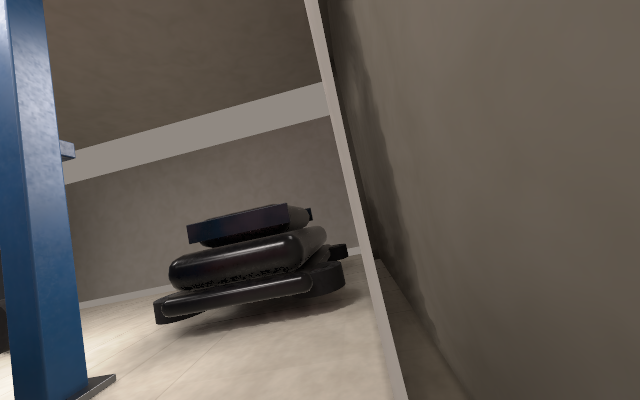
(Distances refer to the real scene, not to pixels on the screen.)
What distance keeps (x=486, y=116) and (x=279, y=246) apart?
2.169 m

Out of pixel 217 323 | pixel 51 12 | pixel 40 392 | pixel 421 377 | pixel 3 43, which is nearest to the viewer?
pixel 421 377

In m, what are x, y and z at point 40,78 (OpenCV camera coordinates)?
(-2.235, -0.972, 2.019)

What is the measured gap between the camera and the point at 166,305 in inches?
99.24

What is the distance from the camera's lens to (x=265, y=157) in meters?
7.790

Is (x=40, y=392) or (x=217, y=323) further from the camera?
(x=217, y=323)

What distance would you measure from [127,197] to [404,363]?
974.6 cm

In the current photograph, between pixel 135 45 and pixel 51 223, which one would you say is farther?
pixel 135 45

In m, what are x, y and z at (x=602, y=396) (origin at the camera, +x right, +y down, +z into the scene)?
(0.447, 0.311, 0.400)

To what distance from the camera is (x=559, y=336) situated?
0.465 m

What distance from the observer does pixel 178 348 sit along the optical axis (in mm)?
2381

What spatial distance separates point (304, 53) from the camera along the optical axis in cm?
497.9

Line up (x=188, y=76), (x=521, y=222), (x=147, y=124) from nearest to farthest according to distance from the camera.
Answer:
(x=521, y=222), (x=188, y=76), (x=147, y=124)

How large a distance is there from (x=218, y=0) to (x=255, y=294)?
3.938 metres

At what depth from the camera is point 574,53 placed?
12.72 inches

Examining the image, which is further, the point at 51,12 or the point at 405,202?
the point at 51,12

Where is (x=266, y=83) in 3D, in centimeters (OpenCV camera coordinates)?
(-120.7, -262.8, 569.5)

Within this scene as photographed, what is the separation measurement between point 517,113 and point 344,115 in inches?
187.30

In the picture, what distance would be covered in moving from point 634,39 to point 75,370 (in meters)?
2.953

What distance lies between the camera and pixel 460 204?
757 mm

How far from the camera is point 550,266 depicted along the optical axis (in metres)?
0.448

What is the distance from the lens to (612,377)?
0.374 meters

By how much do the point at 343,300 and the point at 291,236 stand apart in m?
0.925
